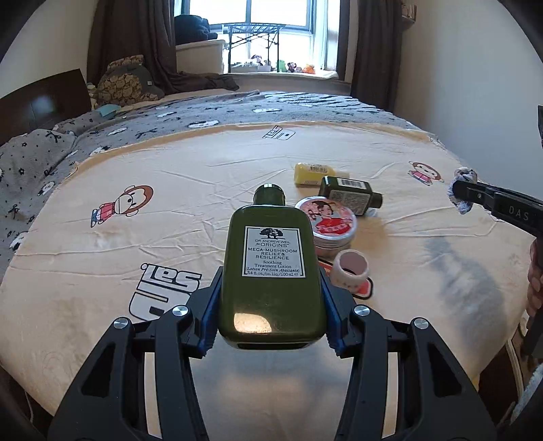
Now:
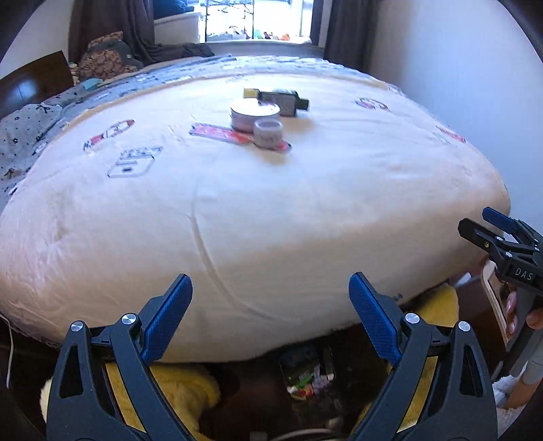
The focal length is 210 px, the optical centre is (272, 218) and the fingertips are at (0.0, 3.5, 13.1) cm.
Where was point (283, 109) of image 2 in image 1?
[353, 210]
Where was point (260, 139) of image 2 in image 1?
[341, 284]
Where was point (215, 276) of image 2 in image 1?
out of view
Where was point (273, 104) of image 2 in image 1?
[347, 210]
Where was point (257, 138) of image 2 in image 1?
[338, 281]
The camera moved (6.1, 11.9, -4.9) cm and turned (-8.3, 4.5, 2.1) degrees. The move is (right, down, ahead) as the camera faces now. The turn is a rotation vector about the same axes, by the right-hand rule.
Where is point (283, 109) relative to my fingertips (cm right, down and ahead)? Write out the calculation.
In image 1: (353, 210)
Lens distortion: too large to triangulate
Estimated depth ≈ 29.4 cm
Right of the camera ≈ 1.7 cm
Down from the camera ≈ -16.9 cm
Offset = (right, down, depth) − fingertips = (1.7, -16.9, 29.4) − (0.0, 3.5, 13.1) = (1.7, -20.4, 16.3) cm
If I closed now, would that point be between the fingertips? no
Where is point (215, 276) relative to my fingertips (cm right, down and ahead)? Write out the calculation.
In image 1: out of view, so can't triangulate
Estimated depth ≈ 14.1 cm
Right of the camera ≈ -4.0 cm
Down from the camera ≈ 4.2 cm
Offset = (right, down, depth) − fingertips = (-4.0, 4.2, 14.1) − (0.0, 3.5, 13.1) = (-4.0, 0.7, 1.0) cm
If I closed now, would that point be between the fingertips? maybe
